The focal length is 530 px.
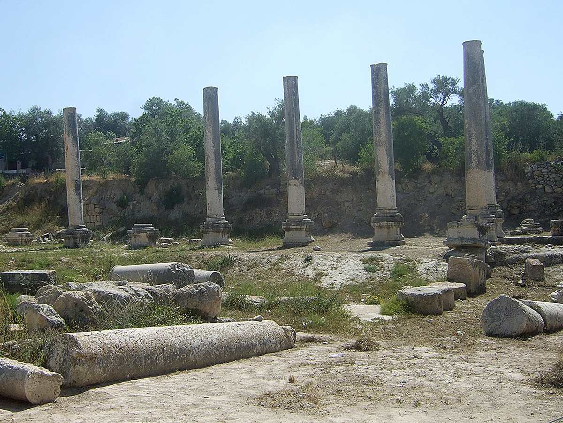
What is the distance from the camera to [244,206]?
99.0 ft

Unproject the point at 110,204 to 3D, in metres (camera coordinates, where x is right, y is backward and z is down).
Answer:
(-10.81, -33.66, -0.43)

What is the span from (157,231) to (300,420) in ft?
65.9

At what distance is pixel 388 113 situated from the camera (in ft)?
63.6

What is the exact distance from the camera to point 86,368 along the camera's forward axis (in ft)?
18.0

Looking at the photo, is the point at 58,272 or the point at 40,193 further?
the point at 40,193

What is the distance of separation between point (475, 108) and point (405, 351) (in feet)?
36.7

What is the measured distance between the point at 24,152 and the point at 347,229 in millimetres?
33332

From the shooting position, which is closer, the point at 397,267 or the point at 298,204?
the point at 397,267

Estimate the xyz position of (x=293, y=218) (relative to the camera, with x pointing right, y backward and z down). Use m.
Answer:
(0.45, -20.11, 0.27)

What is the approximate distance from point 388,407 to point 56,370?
3.40m

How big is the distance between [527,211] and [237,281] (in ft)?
57.1

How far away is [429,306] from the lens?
9.45 meters

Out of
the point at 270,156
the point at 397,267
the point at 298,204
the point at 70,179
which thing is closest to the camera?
the point at 397,267

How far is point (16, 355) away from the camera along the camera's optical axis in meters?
6.14

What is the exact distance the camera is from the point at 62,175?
35.8 meters

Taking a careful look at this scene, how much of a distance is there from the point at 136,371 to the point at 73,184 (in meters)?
21.0

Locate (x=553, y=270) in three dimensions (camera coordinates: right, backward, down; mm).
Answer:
(6668, -13062, 1444)

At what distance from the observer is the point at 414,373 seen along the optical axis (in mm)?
5742

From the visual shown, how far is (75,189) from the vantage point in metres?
25.0

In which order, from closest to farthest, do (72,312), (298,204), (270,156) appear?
(72,312) < (298,204) < (270,156)

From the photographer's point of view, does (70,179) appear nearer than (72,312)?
No

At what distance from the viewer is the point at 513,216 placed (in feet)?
85.1
